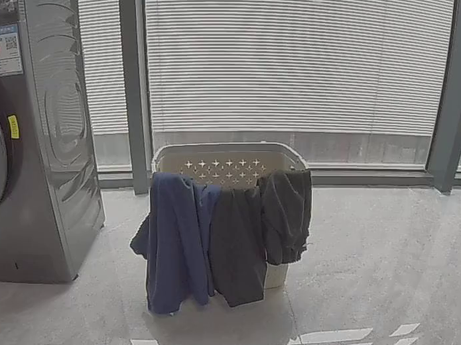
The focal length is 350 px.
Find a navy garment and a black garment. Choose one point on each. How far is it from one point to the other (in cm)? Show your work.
Navy garment: pixel (174, 236), depth: about 79.0 cm
Black garment: pixel (235, 253), depth: about 80.3 cm
Gap in the image plane: about 14.9 cm
Depth gap = 80.3 - 79.0 = 1.3 cm
Total distance = sqrt(gap in the image plane^2 + depth gap^2) = sqrt(14.9^2 + 1.3^2) = 15.0 cm
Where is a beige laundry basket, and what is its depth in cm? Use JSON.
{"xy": [231, 165], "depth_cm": 102.3}
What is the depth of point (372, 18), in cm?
131.7
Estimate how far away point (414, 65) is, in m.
1.41
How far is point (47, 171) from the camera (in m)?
0.81
